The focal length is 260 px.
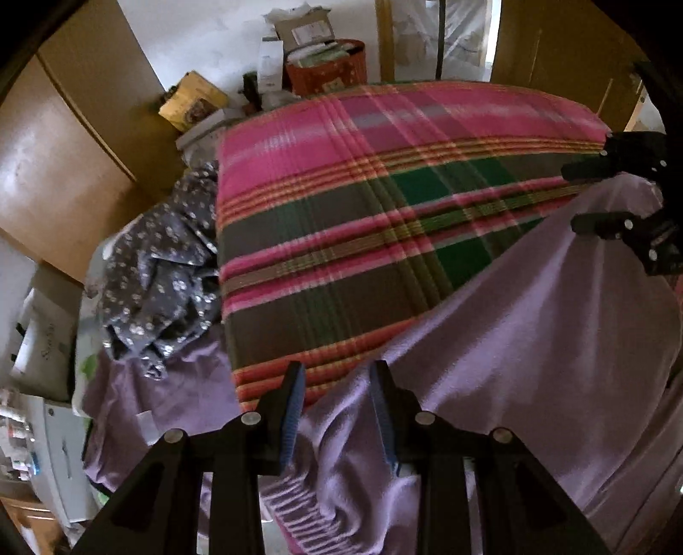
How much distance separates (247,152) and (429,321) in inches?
9.10

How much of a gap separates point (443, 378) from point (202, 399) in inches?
8.93

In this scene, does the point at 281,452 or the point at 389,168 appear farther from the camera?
the point at 389,168

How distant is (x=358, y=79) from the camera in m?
0.709

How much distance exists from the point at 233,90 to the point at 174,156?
15.24 inches

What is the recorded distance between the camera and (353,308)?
154mm

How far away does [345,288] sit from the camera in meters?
0.159

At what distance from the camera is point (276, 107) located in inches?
9.94

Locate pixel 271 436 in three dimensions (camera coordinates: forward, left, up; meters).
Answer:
(0.072, 0.021, -0.043)

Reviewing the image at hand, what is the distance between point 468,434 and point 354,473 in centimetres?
6.8

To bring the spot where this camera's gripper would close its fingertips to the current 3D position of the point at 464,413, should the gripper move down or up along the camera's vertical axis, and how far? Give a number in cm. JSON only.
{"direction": "down", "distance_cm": 2.3}

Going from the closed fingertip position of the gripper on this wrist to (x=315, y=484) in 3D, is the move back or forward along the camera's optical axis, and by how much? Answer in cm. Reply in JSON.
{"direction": "back", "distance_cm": 2.2}

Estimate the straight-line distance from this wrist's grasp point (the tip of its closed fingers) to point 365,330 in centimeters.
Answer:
3.0

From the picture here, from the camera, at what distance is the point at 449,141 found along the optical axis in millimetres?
198

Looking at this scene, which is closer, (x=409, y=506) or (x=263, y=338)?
(x=409, y=506)

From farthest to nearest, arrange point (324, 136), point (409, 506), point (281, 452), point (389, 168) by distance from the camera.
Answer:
point (324, 136), point (389, 168), point (409, 506), point (281, 452)

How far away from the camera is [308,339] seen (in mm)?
150

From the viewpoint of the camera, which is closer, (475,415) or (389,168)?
(475,415)

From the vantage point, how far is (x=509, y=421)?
0.350 ft

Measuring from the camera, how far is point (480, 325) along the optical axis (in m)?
0.125

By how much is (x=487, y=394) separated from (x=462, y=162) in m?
0.186

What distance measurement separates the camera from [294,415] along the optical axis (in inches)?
3.57

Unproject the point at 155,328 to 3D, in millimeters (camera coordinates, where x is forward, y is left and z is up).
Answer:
(179, 152, -23)

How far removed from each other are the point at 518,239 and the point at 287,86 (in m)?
1.028

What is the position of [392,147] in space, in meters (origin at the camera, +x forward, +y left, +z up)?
(0.200, -0.047, 0.134)

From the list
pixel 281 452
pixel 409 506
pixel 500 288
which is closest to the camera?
pixel 281 452

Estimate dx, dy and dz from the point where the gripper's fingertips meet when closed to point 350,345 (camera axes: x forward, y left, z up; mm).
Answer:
(16, -7, 10)
